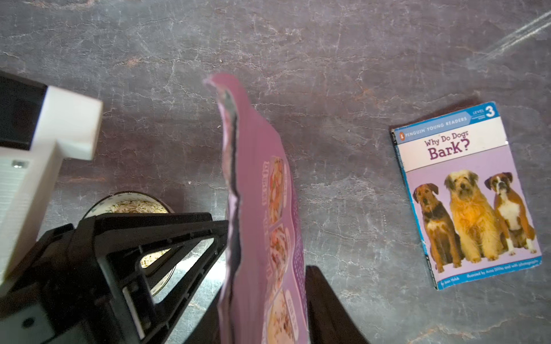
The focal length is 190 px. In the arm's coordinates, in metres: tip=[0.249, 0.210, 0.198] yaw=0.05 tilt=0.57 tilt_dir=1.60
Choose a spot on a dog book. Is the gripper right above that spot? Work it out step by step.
Dog book: at (475, 225)
Where the gripper would land: (270, 220)
Gap right in the image ≈ 0.300 m
Gap up in the image ≈ -0.003 m
Image right, in the arm's axes = (cos(yaw), sin(yaw)) = (cos(0.05), sin(0.05)) = (0.999, 0.050)
Image up, in the arm's axes = (-sin(yaw), cos(yaw)) = (-0.050, 0.999)
Move = gap right × image right + gap up × image up = 0.300 × (0.999, 0.050) + (-0.003) × (-0.050, 0.999) = (0.300, 0.012) m
New position = tip + move = (0.249, 0.210) + (0.300, 0.012) = (0.549, 0.222) m
Length of the move = √(0.300² + 0.012²) = 0.300 m
Lined up (within 0.02 m)? 0.300 ≥ 0.02, so no
